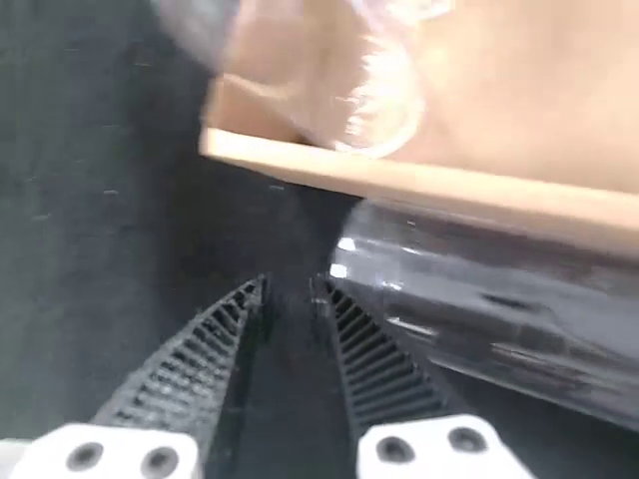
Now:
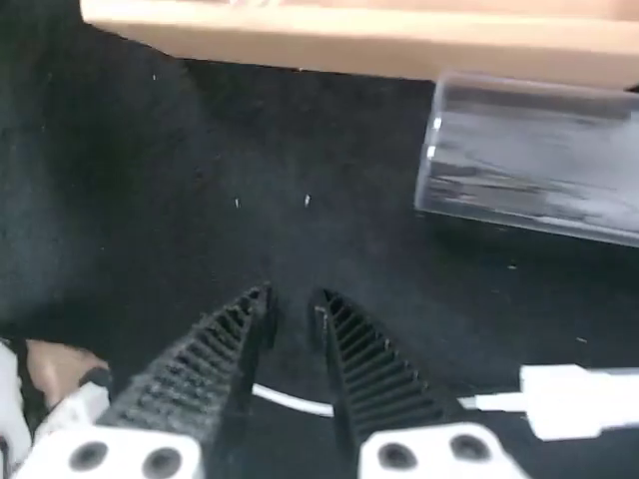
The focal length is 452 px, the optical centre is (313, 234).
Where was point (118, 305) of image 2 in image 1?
hidden
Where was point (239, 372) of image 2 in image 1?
on the gripper
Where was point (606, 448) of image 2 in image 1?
out of view
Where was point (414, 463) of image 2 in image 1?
on the gripper
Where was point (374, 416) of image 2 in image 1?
on the gripper
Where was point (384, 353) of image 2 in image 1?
on the gripper
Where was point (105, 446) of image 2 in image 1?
on the gripper
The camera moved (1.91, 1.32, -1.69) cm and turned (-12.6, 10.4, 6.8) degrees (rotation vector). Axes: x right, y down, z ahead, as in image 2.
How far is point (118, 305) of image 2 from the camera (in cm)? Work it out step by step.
In image 1: hidden, so can't triangulate
Estimated depth ≈ 20.3 cm
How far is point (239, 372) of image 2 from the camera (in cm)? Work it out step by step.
In image 1: it moves with the camera, so can't triangulate
Estimated depth ≈ 9.9 cm
